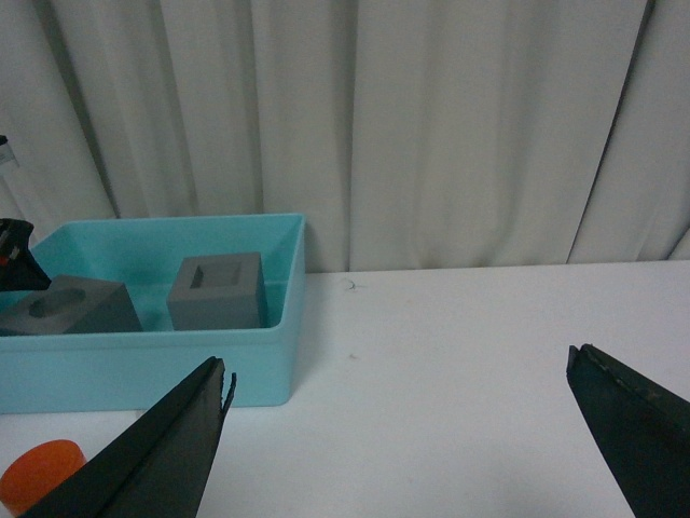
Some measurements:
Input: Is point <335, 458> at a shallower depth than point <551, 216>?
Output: yes
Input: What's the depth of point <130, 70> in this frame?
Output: 0.458 m
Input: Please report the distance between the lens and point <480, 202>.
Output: 0.567 m
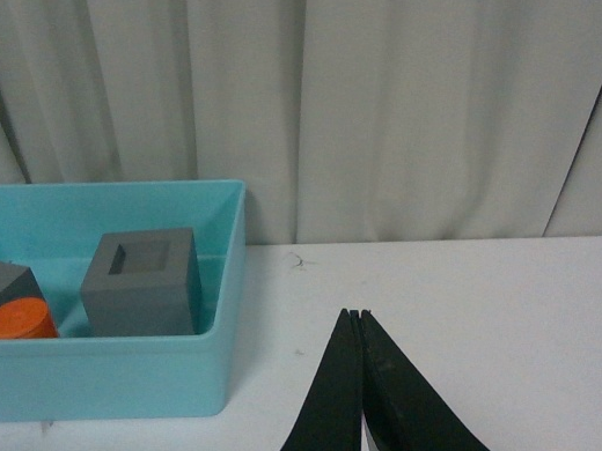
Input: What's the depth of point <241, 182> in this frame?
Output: 0.509 m
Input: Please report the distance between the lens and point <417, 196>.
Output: 0.552 m
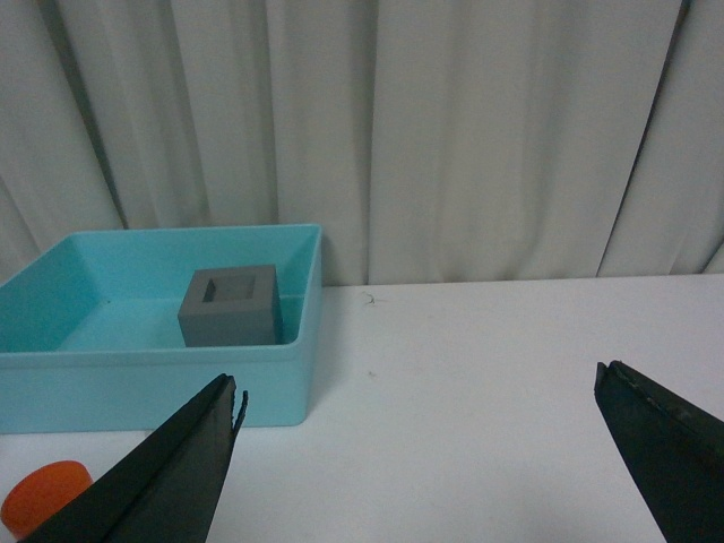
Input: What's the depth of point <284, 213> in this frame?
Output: 0.553 m
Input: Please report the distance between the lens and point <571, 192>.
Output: 0.545 m
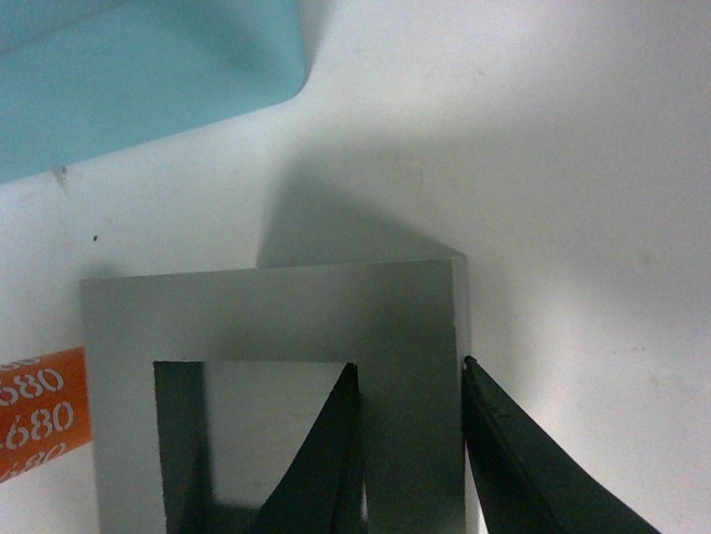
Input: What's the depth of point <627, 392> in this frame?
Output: 0.144 m
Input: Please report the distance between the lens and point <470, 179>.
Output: 0.157 m
